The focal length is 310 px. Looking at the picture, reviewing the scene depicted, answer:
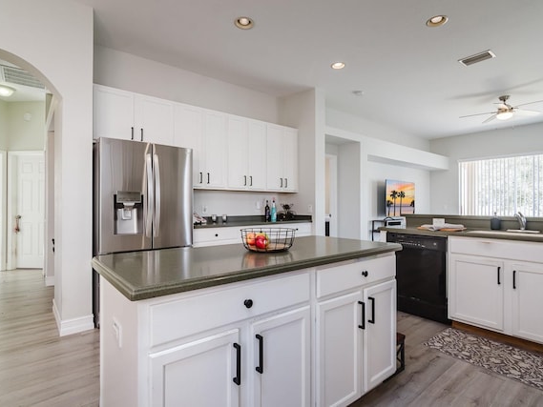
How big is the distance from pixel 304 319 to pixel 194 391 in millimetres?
575

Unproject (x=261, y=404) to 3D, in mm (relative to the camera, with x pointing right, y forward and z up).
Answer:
(-42, 1289, -848)

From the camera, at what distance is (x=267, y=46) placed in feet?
11.0

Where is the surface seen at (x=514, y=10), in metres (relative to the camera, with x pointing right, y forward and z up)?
(2.16, 2.63, 1.71)

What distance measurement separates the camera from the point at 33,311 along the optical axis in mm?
3417

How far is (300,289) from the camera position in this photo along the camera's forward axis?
4.75ft

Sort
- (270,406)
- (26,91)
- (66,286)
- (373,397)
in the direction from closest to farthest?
(270,406) < (373,397) < (66,286) < (26,91)

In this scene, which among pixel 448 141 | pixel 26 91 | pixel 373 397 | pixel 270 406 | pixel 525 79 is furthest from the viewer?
pixel 448 141

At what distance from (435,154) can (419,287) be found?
209 inches

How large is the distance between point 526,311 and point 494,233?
0.70 meters

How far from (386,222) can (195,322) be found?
19.1ft

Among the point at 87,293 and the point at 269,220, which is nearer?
the point at 87,293

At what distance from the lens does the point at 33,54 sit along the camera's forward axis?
2579 mm

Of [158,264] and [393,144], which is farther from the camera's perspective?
[393,144]

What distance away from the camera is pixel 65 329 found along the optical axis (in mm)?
2745

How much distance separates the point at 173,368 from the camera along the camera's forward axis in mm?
1071

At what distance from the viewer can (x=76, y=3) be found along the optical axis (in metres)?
2.73

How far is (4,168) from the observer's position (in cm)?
569

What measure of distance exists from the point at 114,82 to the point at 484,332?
4.63 metres

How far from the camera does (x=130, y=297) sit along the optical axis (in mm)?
969

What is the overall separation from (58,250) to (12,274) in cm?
356

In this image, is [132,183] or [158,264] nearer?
[158,264]

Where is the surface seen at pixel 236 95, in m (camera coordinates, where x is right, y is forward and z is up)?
(-0.52, 4.55, 1.60)
